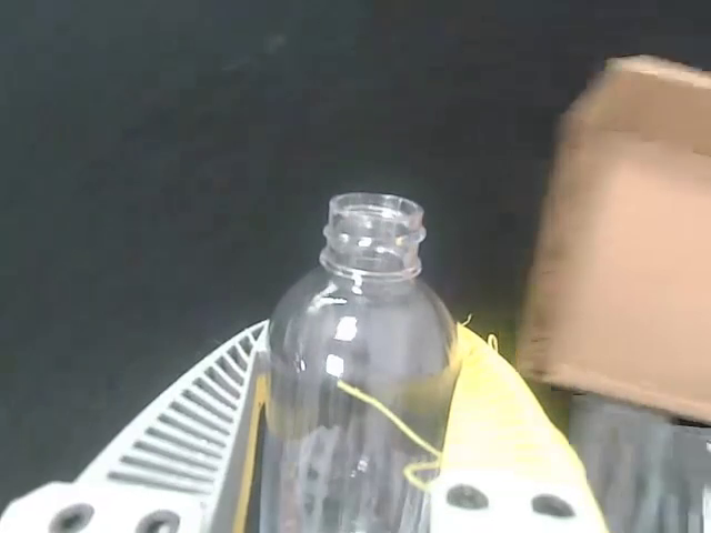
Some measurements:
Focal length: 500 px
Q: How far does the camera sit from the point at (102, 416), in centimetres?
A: about 25.6 cm
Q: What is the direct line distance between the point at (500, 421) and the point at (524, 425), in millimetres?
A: about 4 mm
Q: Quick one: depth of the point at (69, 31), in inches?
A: about 12.0 in
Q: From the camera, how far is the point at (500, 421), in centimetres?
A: about 9.4 cm
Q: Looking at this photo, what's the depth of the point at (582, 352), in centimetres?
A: about 24.9 cm
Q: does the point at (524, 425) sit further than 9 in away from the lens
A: no
